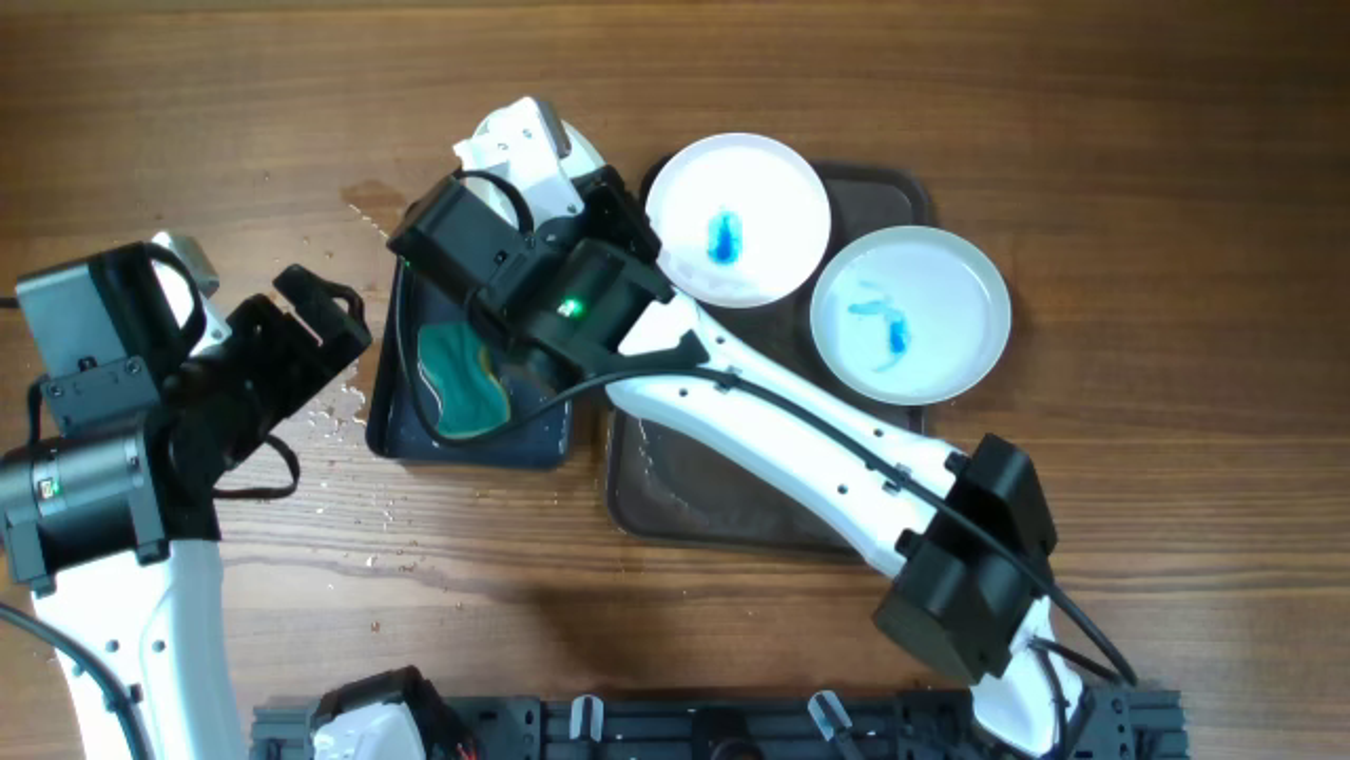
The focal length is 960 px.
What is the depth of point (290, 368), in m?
0.583
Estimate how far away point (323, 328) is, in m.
0.595
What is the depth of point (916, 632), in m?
0.479
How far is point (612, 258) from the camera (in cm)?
51.4
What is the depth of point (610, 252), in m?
0.516
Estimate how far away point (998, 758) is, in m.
0.699
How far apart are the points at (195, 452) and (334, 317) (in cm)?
16.2
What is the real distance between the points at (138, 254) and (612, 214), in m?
0.279
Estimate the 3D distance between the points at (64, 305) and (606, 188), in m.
0.311
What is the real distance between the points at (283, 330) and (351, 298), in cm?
8.6
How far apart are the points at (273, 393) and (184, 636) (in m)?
0.192
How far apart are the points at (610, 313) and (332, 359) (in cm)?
20.0
